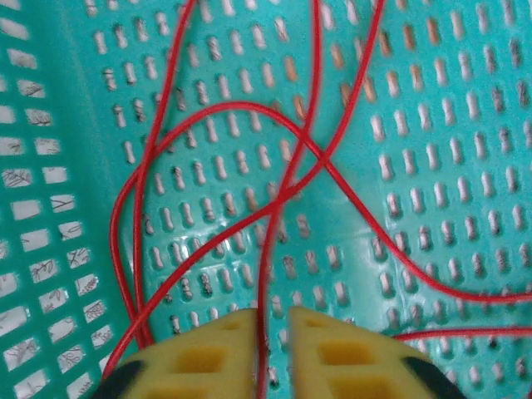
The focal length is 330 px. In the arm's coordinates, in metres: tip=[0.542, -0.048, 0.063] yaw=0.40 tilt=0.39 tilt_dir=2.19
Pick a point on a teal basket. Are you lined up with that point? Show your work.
Teal basket: pixel (435, 153)
Where the gripper would land: (280, 280)
Gap right in the image ≈ 0.059 m
Gap up in the image ≈ 0.050 m
Image right, in the arm's axes = (cos(yaw), sin(yaw)) = (cos(0.40), sin(0.40)) = (0.921, 0.389)
Image up, in the arm's axes = (-sin(yaw), cos(yaw)) = (-0.389, 0.921)
Move = gap right × image right + gap up × image up = 0.059 × (0.921, 0.389) + 0.050 × (-0.389, 0.921) = (0.035, 0.069) m
Target = tip + move = (0.542, -0.048) + (0.035, 0.069) = (0.577, 0.021) m
Distance to move = √(0.035² + 0.069²) = 0.077 m
Lined up (within 0.02 m)? 0.077 ≥ 0.02, so no
